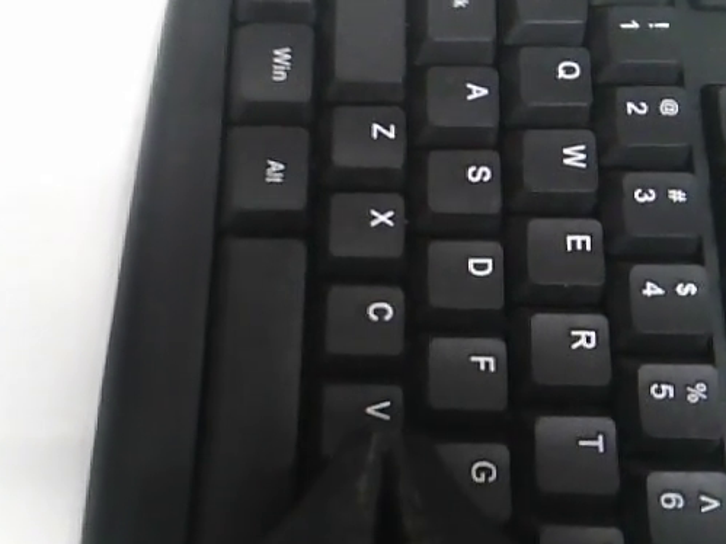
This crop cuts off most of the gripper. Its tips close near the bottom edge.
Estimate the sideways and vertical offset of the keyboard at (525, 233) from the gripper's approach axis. right 0.028 meters and up 0.041 meters
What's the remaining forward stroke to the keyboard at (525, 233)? 0.035 meters
